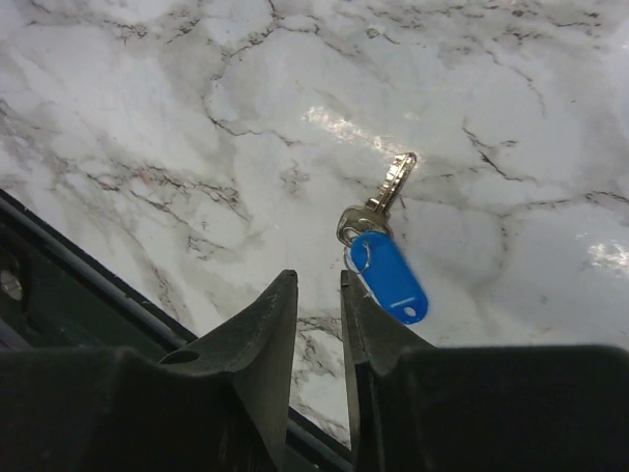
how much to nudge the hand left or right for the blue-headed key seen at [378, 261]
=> 1 inch right
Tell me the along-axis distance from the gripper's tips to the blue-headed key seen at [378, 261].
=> 1 inch
